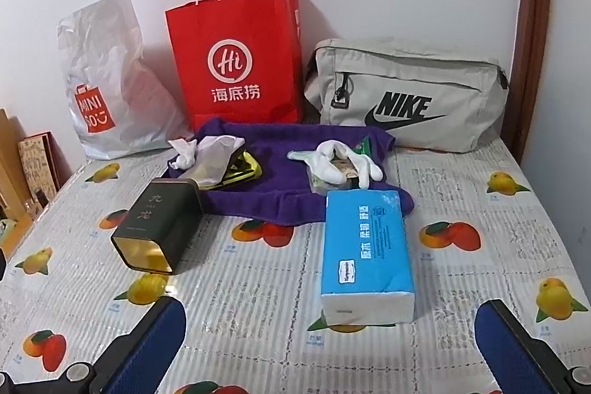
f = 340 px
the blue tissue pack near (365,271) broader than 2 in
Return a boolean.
True
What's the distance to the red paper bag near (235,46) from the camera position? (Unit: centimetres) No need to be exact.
Approximately 55 cm.
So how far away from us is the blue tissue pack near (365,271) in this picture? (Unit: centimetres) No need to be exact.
Approximately 32 cm.
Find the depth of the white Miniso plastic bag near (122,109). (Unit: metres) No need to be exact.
Approximately 0.53 m.
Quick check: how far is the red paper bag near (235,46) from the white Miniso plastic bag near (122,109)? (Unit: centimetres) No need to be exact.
Approximately 24 cm.
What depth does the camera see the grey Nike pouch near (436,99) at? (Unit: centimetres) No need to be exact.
Approximately 55 cm.
